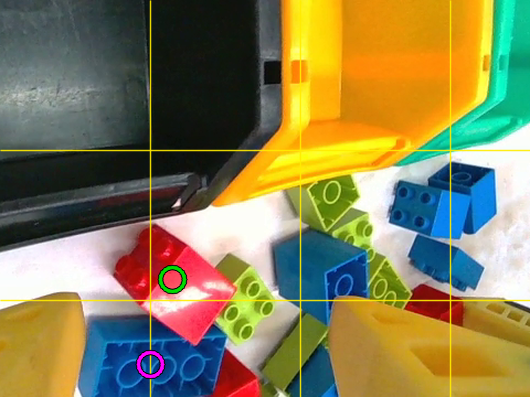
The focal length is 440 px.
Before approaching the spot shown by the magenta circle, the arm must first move 25 mm to the left and 94 mm down.
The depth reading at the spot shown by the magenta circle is 191 mm.
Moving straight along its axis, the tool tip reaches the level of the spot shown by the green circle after 71 mm.
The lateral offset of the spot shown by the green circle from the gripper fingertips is 14 mm to the left.
